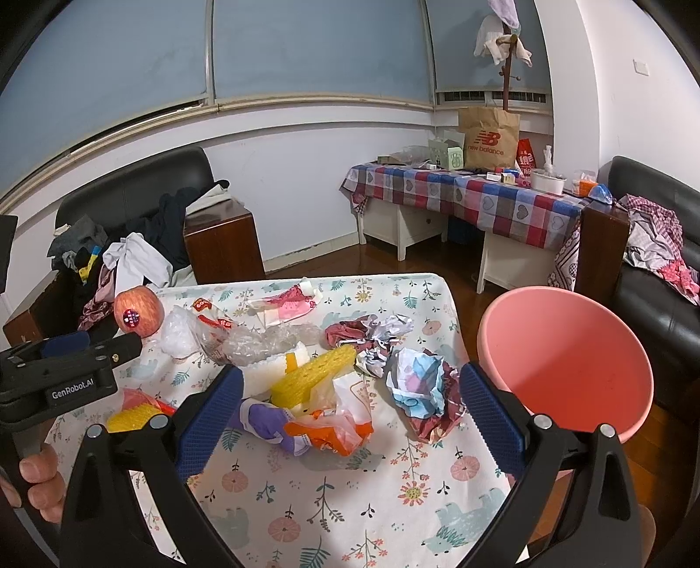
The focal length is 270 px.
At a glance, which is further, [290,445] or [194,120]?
[194,120]

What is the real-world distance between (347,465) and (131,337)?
0.613 feet

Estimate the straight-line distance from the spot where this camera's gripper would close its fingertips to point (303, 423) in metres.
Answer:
0.076

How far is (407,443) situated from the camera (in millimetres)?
186

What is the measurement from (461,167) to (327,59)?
0.986 metres

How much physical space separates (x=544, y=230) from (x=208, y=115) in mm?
1490

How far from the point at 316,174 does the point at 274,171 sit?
25.7 cm

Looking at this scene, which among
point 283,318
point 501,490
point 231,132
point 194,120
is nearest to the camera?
point 501,490

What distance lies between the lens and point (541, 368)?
1.076 ft

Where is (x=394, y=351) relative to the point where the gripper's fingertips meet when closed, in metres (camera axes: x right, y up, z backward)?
(0.041, -0.026, -0.128)

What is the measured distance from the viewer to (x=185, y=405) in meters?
0.072

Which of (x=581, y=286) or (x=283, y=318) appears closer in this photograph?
(x=283, y=318)

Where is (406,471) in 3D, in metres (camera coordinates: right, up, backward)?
(0.040, -0.137, -0.165)

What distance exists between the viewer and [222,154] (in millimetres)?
1095

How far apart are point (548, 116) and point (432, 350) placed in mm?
1661

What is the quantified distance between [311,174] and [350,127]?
1.272 feet

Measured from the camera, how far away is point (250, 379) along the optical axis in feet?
0.653

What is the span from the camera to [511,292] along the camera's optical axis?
0.276 m

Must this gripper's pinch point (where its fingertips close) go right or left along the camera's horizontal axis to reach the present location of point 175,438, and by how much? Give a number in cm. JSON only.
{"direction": "left", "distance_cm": 5.4}

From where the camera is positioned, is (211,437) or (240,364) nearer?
(211,437)

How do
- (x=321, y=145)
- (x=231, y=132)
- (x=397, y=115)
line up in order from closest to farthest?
(x=231, y=132), (x=321, y=145), (x=397, y=115)

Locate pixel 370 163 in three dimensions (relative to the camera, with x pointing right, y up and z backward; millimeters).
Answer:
(119, 808, -1604)

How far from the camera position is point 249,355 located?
22.3 centimetres

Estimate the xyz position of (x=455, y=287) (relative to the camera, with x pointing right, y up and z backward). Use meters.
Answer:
(0.508, 0.006, -1.265)

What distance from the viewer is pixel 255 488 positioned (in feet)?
0.506

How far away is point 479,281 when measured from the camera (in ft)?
3.823

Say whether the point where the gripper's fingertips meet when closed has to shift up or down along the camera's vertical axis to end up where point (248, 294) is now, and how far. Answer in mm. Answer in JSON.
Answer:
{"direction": "up", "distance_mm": 28}
